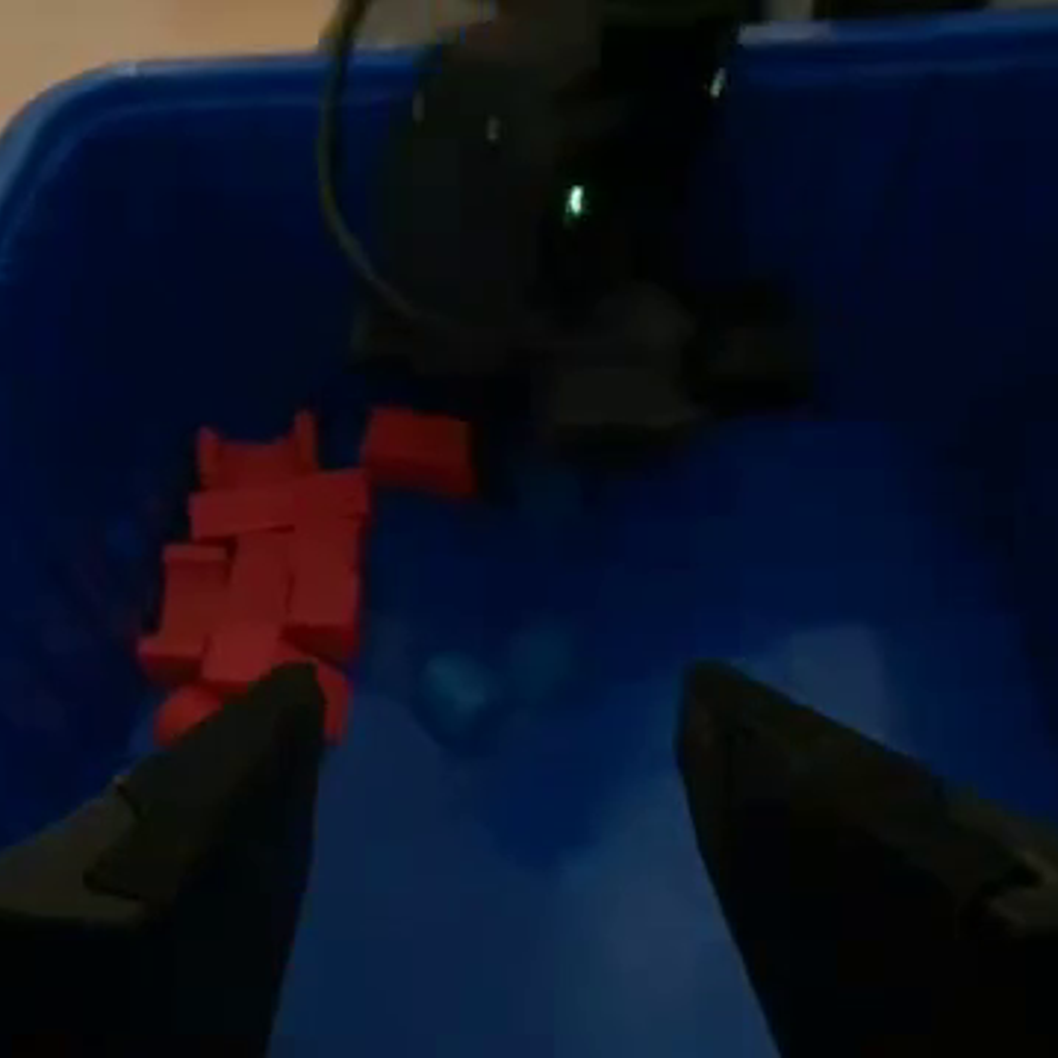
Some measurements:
Q: Teleop here, how wide is the red block at (417, 449) so I can set the jaws?
A: Roughly 3.6 centimetres.
Q: Please, the length of the red block at (417, 449)?
A: Roughly 5.5 centimetres at its longest.
Q: distance camera the red block at (417, 449)
A: Close to 47.0 centimetres.
